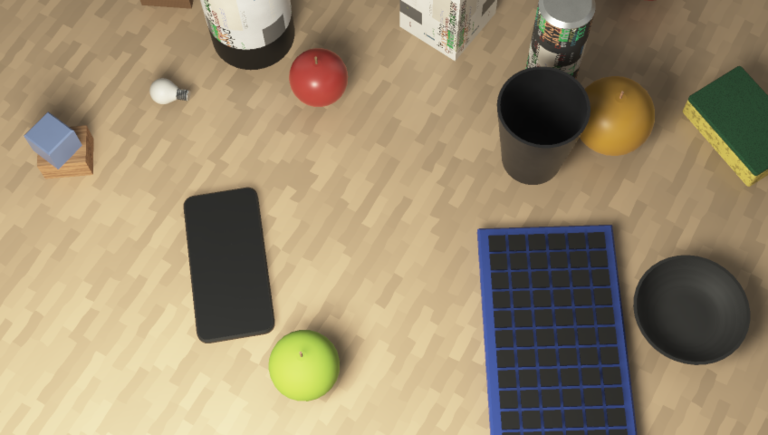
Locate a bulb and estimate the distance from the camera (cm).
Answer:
[167,91], 112.7 cm

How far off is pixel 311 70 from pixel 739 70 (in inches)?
16.92

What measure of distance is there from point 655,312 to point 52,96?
0.646m

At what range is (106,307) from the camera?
1059mm

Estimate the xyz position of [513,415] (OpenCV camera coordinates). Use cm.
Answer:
(11.6, 17.7, 99.4)

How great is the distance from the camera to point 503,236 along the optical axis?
1.064 meters

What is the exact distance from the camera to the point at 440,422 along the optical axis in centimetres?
100.9

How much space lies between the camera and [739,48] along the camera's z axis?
45.81 inches

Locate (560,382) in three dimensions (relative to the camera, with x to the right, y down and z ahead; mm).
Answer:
(160, 150, 1008)

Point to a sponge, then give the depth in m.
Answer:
(734, 122), 1.094 m

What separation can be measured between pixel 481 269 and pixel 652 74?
28.8 cm

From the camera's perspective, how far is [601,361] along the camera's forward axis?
1.013m

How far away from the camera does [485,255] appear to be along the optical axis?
1059 millimetres

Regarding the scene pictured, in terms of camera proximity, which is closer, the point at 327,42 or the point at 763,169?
the point at 763,169

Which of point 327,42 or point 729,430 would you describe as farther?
point 327,42

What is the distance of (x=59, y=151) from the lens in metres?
1.068

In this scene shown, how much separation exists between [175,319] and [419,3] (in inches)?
15.52

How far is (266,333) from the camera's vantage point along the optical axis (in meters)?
1.042

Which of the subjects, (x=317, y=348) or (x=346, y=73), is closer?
(x=317, y=348)
